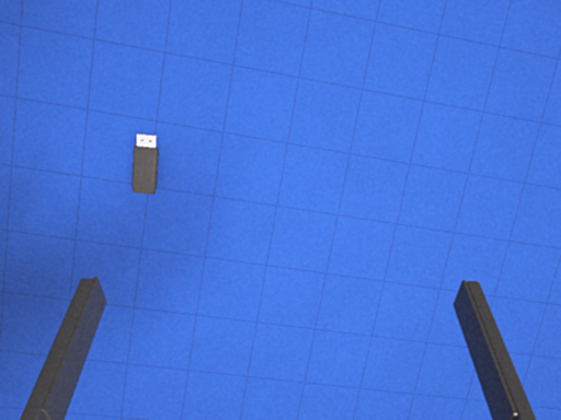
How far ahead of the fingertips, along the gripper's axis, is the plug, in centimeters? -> 20.8
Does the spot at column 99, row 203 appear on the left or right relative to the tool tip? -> left
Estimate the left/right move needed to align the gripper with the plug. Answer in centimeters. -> 10.5 left
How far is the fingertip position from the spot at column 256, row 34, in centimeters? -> 27.2
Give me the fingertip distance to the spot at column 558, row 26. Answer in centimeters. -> 37.1
